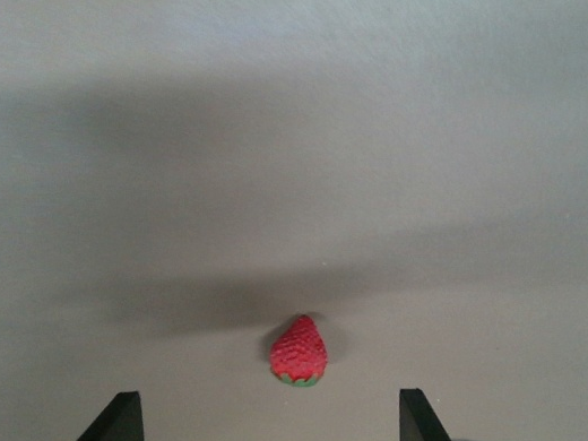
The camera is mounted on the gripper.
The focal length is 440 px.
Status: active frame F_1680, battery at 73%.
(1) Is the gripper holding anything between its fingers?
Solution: No, the gripper's fingers are apart and not holding anything.
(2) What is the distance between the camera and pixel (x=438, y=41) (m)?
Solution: Approx. 0.199 m.
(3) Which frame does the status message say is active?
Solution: The active frame is F_1680.
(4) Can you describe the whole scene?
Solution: A small red strawberry with a bit of green at its base lies on a plain greyish surface. Soft shadows fall across the surface, and the two dark tips of a gripper show at the bottom edge.
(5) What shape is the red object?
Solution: It is roughly cone-shaped, with a rounded tip.
